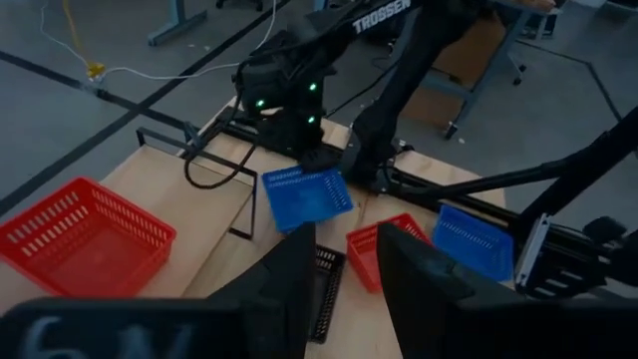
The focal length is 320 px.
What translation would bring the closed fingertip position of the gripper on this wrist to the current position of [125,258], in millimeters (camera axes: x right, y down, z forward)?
(-249, 74, 280)

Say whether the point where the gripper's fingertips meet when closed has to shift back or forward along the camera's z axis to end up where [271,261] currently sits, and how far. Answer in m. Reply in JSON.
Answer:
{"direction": "back", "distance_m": 0.035}

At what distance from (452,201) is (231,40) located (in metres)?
2.652

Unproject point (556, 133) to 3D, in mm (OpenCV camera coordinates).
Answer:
(2048, -429, 2779)

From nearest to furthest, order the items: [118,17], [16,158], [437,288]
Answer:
1. [437,288]
2. [16,158]
3. [118,17]

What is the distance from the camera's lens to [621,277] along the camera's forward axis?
2.296 feet

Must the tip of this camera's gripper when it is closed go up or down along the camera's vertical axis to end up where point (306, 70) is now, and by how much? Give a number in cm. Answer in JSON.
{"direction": "up", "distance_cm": 17.5}

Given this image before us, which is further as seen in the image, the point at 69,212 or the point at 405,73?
the point at 405,73

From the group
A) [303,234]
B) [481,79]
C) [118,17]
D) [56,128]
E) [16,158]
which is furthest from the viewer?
[118,17]

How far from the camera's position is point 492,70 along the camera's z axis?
2.019m

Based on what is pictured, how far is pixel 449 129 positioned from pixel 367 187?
1873 mm

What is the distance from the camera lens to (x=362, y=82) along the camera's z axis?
2.686 m

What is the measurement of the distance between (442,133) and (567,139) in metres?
1.241

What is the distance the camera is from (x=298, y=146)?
55.3cm

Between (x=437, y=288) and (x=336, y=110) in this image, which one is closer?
(x=437, y=288)

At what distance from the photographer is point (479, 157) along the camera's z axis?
2.330 metres

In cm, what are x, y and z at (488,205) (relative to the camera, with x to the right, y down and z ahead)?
(39.7, 5.5, 76.0)

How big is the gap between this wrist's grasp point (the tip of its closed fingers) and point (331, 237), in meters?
0.542

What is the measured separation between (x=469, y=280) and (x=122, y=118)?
89.69 inches

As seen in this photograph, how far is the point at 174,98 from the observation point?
2.161 meters

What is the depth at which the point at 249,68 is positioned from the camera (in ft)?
1.487

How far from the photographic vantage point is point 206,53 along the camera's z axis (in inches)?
102.30

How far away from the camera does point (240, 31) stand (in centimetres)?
294.7

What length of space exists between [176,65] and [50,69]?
776 mm

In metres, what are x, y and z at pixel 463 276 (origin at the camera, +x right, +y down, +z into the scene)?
(0.030, 0.020, 0.069)

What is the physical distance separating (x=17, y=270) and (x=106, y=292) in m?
0.083

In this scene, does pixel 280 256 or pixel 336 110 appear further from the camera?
pixel 336 110
